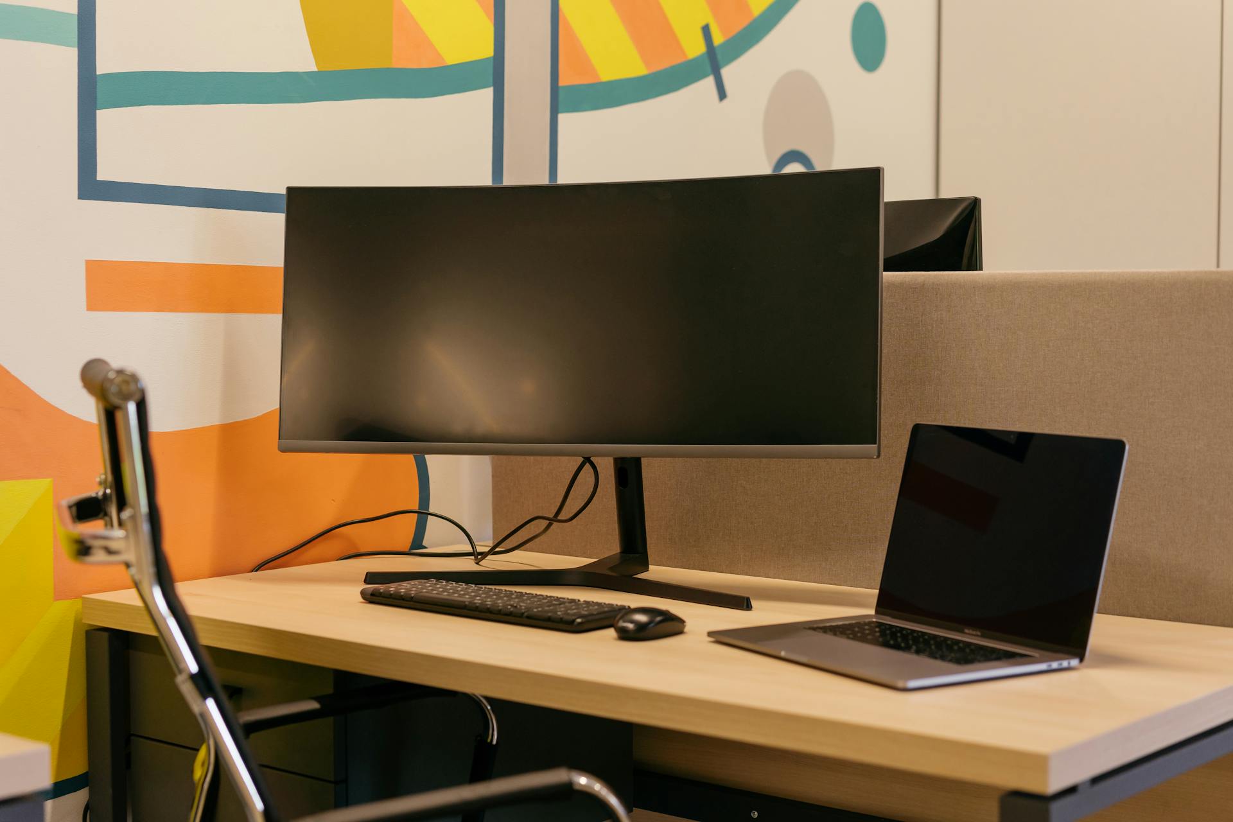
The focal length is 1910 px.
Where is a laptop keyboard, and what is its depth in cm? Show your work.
Location: (915, 642)
Edges: (812, 625), (1026, 654)
Size in the image = √((1026 − 812)² + (654 − 625)²) = 216 px
Actual size ≈ 23.1 cm
Distance from the camera = focal length × actual size / size in the image = 1910 × 23.1 / 216 = 204.3 cm
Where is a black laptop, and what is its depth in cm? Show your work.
Location: (975, 562)
Edges: (824, 669), (1124, 455)
Size in the image = √((1124 − 824)² + (669 − 455)²) = 369 px
Actual size ≈ 39.9 cm
Distance from the camera = focal length × actual size / size in the image = 1910 × 39.9 / 369 = 206.5 cm
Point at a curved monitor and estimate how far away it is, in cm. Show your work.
Location: (585, 317)
Edges: (284, 322), (880, 312)
Size in the image = √((880 − 284)² + (322 − 312)²) = 596 px
Actual size ≈ 75.0 cm
Distance from the camera = focal length × actual size / size in the image = 1910 × 75.0 / 596 = 240.4 cm
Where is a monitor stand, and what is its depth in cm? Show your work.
Location: (601, 568)
Edges: (364, 576), (749, 598)
Size in the image = √((749 − 364)² + (598 − 576)²) = 386 px
Actual size ≈ 49.2 cm
Distance from the camera = focal length × actual size / size in the image = 1910 × 49.2 / 386 = 243.5 cm
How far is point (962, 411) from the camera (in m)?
2.358
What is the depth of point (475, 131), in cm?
284.3
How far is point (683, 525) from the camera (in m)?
2.585
